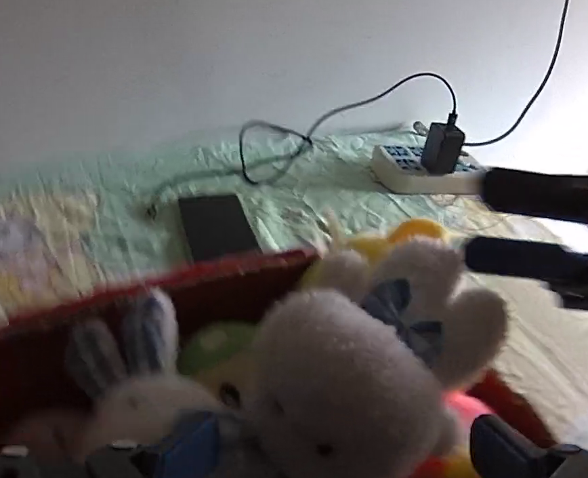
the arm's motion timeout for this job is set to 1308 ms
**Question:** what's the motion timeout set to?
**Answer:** 1308 ms

**Question:** Which is further into the scene, the green toy at 216,338 or the phone at 216,226?
**Answer:** The phone is further.

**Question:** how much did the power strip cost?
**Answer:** i can't tell its price from a photo.

**Question:** I'd like the distance from the camera to the red box at 16,369.
**Answer:** 246 millimeters, roughly.

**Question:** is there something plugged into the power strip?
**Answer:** yes, a black adapter

**Question:** Tell me the distance between the camera and the power strip at 413,167.
**Answer:** Depth: 685 millimeters.

**Question:** What's the camera depth reading for the pale green sheet at 306,186?
**Answer:** Around 657 millimeters.

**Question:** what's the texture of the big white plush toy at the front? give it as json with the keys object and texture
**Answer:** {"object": "white plush toy", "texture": "fuzzy"}

